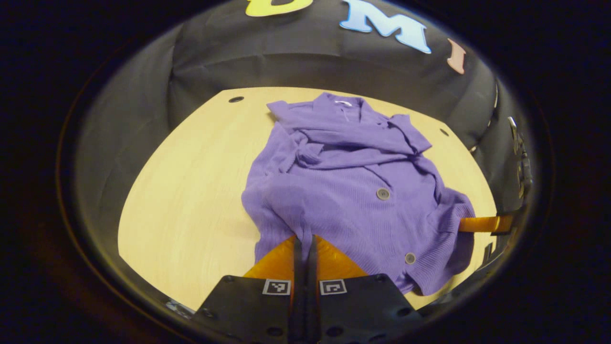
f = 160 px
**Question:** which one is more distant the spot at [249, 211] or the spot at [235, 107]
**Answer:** the spot at [235, 107]

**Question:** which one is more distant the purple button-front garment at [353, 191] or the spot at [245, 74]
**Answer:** the spot at [245, 74]

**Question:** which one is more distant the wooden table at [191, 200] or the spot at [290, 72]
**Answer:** the spot at [290, 72]

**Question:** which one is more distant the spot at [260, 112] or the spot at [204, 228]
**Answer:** the spot at [260, 112]

